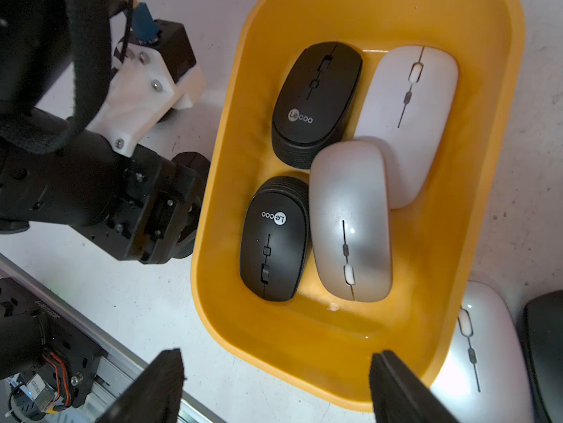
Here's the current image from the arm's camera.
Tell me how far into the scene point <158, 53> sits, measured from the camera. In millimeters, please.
approx. 159 mm
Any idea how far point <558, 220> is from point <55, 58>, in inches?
approx. 11.5 in
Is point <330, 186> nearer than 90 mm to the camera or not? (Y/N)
N
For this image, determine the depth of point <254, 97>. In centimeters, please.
approx. 21.3 cm
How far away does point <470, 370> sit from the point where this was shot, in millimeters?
approx. 166 mm
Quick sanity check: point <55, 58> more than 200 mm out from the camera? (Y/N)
N
